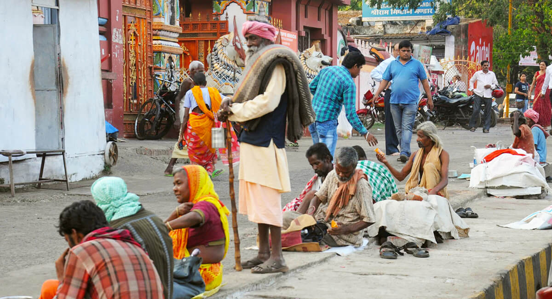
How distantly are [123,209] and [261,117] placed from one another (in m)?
1.51

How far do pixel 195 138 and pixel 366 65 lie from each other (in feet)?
60.1

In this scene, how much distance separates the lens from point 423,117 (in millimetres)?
21047

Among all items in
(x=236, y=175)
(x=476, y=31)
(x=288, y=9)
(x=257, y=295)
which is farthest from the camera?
(x=476, y=31)

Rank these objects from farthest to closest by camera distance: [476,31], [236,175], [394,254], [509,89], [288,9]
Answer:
[476,31]
[509,89]
[288,9]
[236,175]
[394,254]

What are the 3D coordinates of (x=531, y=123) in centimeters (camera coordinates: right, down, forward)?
(355, -36, 1069)

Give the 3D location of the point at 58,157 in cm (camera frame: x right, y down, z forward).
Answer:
(-272, 10, 961)

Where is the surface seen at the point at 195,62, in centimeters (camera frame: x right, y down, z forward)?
(-104, -112, 989)

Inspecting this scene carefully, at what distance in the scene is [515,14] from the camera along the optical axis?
127 feet

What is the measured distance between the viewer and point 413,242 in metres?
6.18

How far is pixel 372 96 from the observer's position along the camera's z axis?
69.7ft

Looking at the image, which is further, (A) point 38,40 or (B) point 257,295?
(A) point 38,40

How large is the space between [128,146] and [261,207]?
745 centimetres

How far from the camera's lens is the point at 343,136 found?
60.2 feet

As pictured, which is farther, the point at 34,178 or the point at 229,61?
the point at 229,61

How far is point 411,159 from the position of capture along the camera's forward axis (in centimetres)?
765

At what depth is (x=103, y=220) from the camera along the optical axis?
10.7 feet

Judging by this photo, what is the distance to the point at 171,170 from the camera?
1064 cm

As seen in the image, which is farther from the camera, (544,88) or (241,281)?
(544,88)

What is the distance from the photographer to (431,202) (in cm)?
661

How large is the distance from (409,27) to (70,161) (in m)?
34.6

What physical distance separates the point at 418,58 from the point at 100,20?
2149 centimetres

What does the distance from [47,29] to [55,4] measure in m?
0.33
